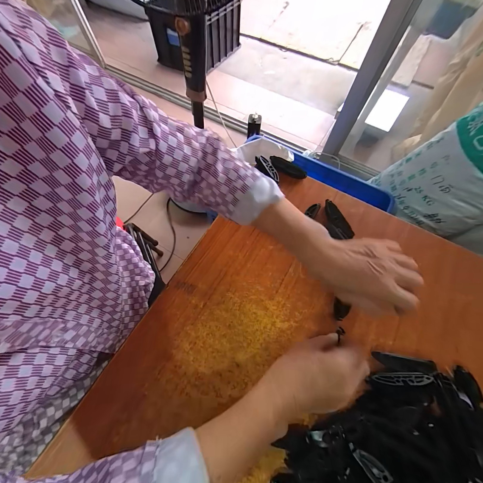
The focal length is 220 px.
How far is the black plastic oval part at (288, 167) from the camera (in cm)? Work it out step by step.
Endpoints: (270, 159), (306, 176)
True size: about 8.1 cm
Size in the image = sqrt((306 - 270)^2 + (176 - 159)^2) = 40 px
Distance = focal length * true size / size in the image = 220 * 8.1 / 40 = 44.5 cm
